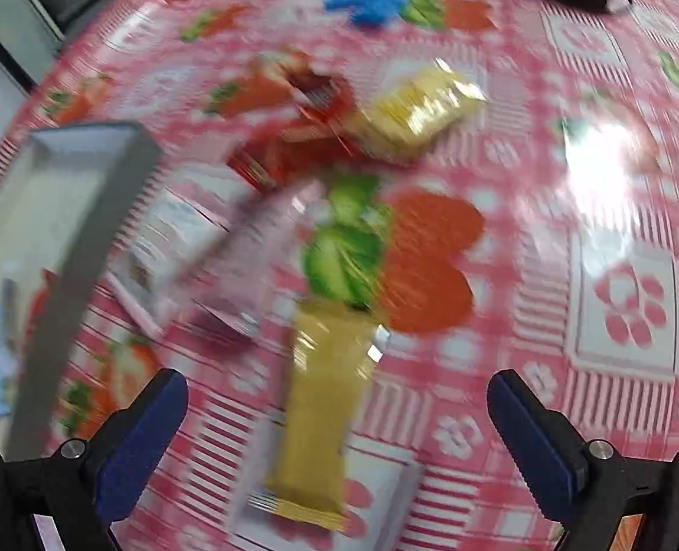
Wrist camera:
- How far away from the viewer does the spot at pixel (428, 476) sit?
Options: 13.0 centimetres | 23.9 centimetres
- 13.0 centimetres
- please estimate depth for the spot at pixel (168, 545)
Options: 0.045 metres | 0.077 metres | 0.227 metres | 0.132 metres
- 0.132 metres
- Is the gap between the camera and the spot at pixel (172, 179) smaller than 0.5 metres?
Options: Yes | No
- Yes
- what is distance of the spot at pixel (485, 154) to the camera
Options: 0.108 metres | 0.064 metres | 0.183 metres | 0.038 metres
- 0.183 metres
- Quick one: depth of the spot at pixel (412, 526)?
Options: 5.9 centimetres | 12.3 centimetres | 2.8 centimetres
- 12.3 centimetres
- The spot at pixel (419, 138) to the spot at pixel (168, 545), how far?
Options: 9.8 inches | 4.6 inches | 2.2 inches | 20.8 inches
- 9.8 inches
